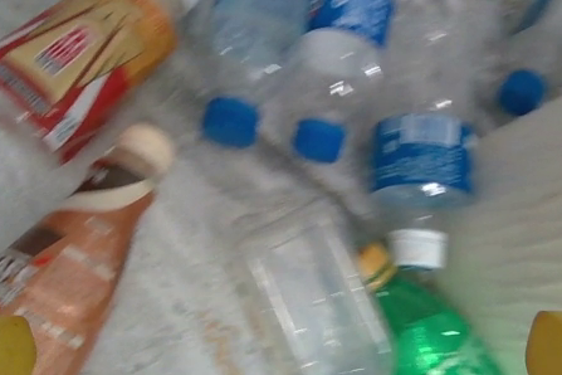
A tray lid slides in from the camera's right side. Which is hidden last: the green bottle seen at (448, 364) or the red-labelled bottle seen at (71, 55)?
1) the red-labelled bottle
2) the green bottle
1

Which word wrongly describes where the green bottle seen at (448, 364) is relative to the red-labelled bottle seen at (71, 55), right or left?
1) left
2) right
1

